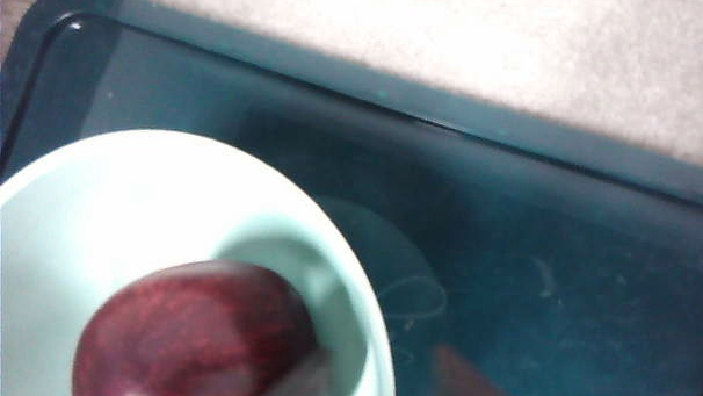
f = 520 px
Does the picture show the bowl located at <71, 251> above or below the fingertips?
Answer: above
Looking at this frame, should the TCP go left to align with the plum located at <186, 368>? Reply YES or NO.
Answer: YES
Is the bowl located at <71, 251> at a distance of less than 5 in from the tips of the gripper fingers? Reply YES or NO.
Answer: YES
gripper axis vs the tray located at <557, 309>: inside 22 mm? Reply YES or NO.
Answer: NO
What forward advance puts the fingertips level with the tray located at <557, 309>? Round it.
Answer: roughly 1 in
